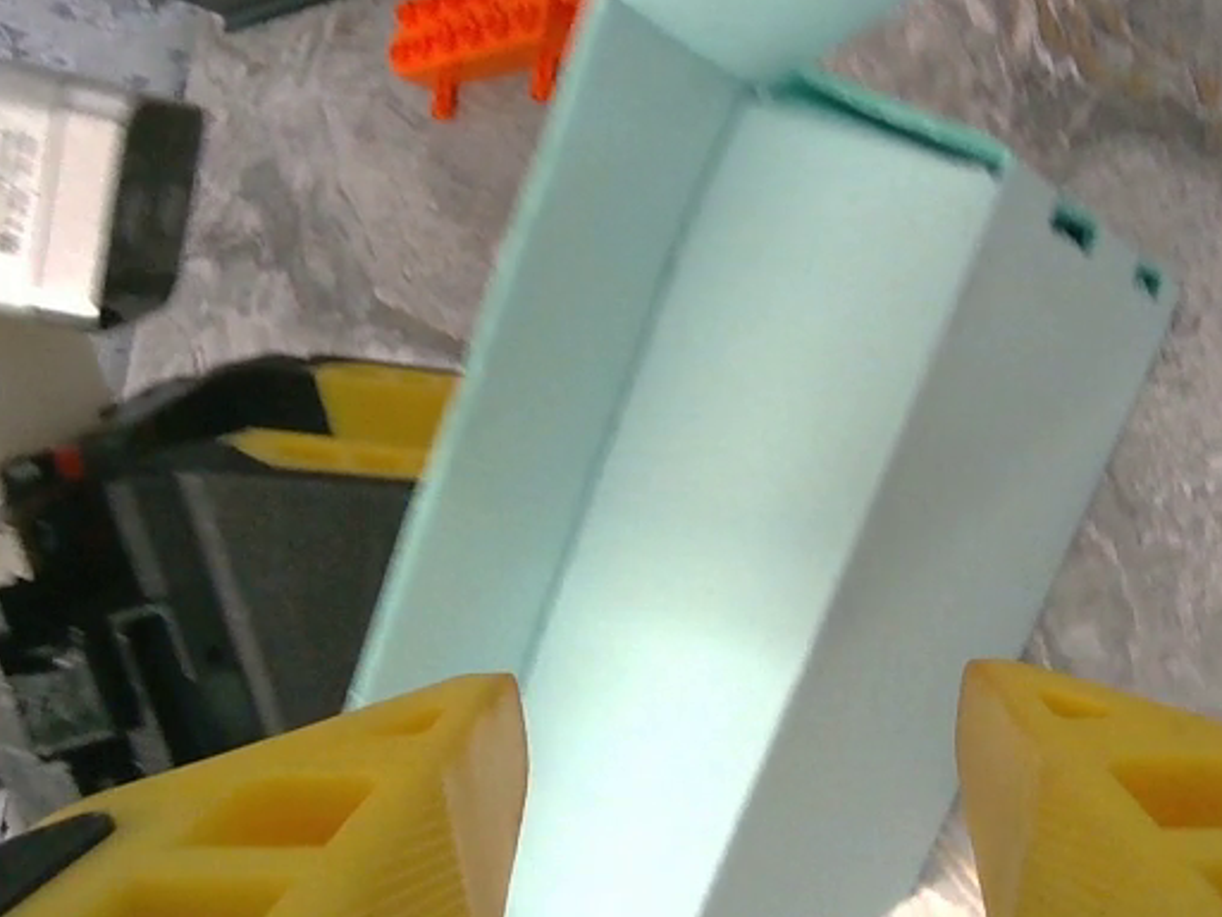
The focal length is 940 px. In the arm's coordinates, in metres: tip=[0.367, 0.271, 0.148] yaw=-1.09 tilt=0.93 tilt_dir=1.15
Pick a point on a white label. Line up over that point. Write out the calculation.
White label: pixel (36, 192)
Going straight down, the gripper lands at: (1140, 642)
Offset right in the picture ≈ -0.115 m
Offset up in the picture ≈ 0.077 m
Picture right, in the arm's axes = (cos(yaw), sin(yaw)) = (cos(-1.09), sin(-1.09)) = (0.462, -0.887)
Picture up, in the arm's axes = (-sin(yaw), cos(yaw)) = (0.887, 0.462)
Move = offset right × picture right + offset up × picture up = -0.115 × (0.462, -0.887) + 0.077 × (0.887, 0.462) = (0.015, 0.138) m
Goal = tip + move = (0.367, 0.271) + (0.015, 0.138) = (0.382, 0.409) m
Length of the move = √(0.015² + 0.138²) = 0.139 m
Lined up before moving (within 0.02 m)? 0.139 ≥ 0.02, so no
